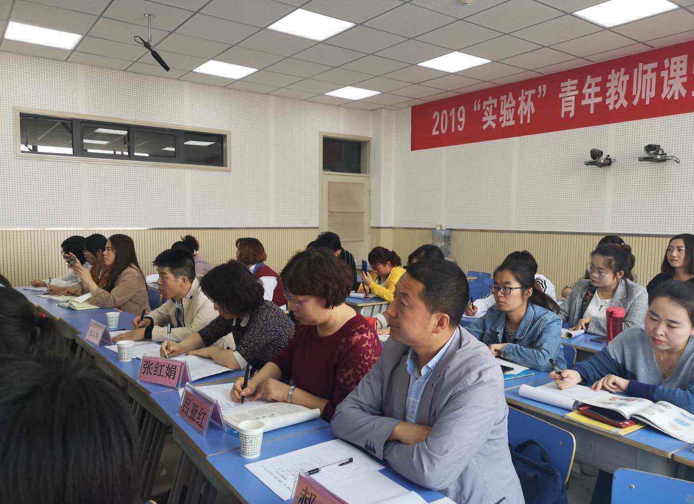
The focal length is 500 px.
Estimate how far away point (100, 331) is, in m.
3.057
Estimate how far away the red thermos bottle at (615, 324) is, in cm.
305.3
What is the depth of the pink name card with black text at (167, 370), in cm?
231.4
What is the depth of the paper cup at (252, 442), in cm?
156.7
